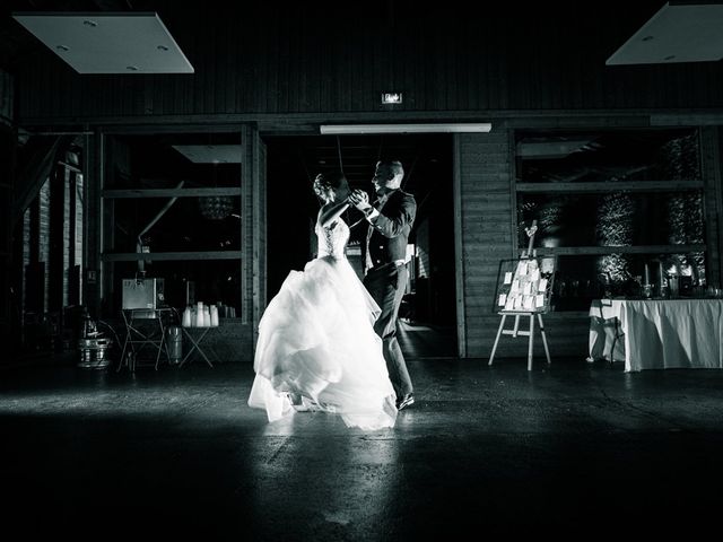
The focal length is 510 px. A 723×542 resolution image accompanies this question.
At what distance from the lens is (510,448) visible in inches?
110

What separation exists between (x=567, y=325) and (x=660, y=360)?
1431mm

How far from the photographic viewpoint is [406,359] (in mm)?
6984

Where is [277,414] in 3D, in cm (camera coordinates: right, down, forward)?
(-58, 100, 357)

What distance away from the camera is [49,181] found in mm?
10445

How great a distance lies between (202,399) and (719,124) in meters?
7.80

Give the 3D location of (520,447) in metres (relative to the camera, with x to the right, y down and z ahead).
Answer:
(0.87, 0.96, 2.81)

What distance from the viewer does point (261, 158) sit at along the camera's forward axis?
7508 mm

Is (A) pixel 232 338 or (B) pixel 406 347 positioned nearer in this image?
(A) pixel 232 338

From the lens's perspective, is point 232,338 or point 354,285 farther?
point 232,338

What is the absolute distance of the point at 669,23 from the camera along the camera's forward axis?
18.5 ft

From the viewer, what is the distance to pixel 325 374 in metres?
3.31

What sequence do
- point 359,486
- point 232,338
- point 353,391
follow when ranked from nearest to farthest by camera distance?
1. point 359,486
2. point 353,391
3. point 232,338

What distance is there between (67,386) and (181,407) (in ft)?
6.18

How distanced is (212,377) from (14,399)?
1.82 m

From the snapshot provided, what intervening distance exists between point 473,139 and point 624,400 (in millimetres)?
4317

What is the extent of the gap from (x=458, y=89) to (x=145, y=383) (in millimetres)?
5466

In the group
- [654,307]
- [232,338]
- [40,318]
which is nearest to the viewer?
[654,307]

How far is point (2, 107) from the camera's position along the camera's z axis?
7.24 m

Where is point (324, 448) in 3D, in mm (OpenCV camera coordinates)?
(-201, 976, 2824)

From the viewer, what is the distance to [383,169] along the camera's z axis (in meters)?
3.87

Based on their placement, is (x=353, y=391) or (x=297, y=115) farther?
(x=297, y=115)

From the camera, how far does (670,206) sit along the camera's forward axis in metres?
7.93
